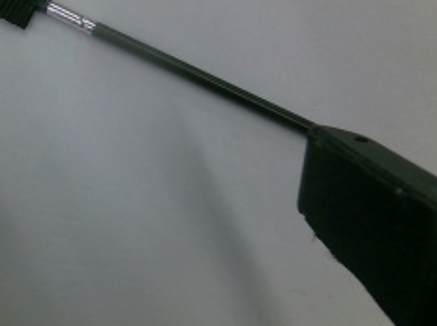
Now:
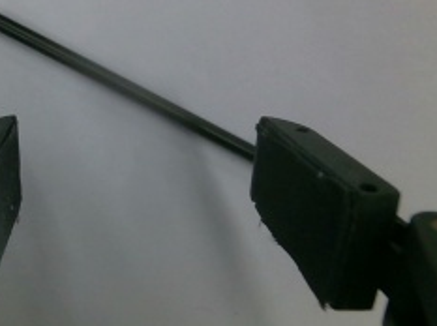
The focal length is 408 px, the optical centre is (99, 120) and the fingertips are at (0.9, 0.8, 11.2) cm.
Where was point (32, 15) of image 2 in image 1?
[129, 24]
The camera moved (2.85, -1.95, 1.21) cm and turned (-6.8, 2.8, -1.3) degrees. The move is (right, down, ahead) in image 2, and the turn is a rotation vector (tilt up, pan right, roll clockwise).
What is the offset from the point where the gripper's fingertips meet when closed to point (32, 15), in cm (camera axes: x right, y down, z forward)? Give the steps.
Match in image 1: (129, 24)
Lens distortion: small
With the camera's turn undone = (129, 24) rotated by (6.8, -2.8, 1.3) degrees = (113, -28)
Disparity in x = 113 - 32 = 81 px
Pixels from centre = 113 - 99 = 14 px
Depth = (focal length * move right - pixels from centre * move ahead) / disparity = (408 * 2.85 - 14 * 1.21) / 81 = (1162.8 - 16.94) / 81 = 1145.86 / 81 = 14.1 cm
Right of the camera = (x - centre x) * depth / focal length = (32 - 99) * 14.1 / 408 = -2.3 cm
Down from the camera = (y - centre y) * depth / focal length = (15 - 120) * 14.1 / 408 = -3.6 cm
From the fingertips = (right, down, depth) - fingertips = (-2.3, -3.6, 14.1) - (0.9, 0.8, 11.2) = (-3.2, -4.4, 2.9) cm
If I closed now, would that point be between the fingertips? no
